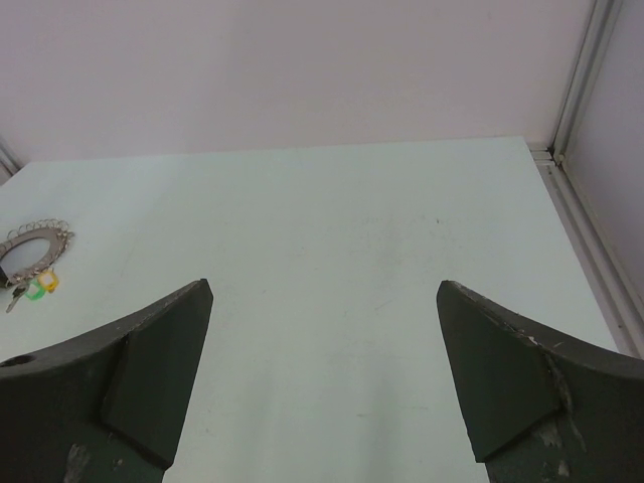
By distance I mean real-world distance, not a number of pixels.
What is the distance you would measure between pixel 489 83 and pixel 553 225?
0.283 m

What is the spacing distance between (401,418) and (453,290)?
1.000ft

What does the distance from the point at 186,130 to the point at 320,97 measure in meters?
0.298

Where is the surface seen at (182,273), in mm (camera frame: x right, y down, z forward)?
(-211, 43, 575)

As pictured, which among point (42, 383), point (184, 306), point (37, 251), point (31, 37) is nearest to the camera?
point (42, 383)

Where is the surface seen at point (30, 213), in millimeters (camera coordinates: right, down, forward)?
(-563, -57, 741)

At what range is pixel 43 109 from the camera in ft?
2.722

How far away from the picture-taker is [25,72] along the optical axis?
77.5 cm

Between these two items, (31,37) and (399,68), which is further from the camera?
(31,37)

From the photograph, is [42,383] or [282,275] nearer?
[42,383]

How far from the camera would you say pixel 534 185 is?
1.997 feet

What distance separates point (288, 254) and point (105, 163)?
21.13 inches

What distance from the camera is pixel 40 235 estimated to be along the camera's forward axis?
68.6 cm

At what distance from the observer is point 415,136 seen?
0.758 metres

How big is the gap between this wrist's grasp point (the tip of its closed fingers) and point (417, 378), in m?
0.313

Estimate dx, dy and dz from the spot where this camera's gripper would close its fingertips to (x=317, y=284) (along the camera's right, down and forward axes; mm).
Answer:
(-11, 37, 378)

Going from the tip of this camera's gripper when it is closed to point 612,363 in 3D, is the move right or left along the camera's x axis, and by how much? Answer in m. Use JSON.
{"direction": "right", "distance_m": 0.054}

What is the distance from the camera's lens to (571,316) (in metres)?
0.445

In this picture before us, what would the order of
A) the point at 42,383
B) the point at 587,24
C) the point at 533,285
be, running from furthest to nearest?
the point at 587,24
the point at 533,285
the point at 42,383

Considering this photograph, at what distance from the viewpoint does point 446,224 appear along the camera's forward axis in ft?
1.888

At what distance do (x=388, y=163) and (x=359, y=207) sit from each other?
0.129 meters

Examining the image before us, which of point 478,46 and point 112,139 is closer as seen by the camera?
point 478,46

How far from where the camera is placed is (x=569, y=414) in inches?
2.73

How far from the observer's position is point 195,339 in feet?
0.435

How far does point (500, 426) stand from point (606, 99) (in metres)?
0.657

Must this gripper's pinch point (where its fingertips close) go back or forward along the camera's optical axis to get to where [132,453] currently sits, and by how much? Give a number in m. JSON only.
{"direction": "back", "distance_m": 0.059}

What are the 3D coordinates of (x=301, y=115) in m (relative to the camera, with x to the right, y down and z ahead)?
(-0.049, -0.249, 0.761)
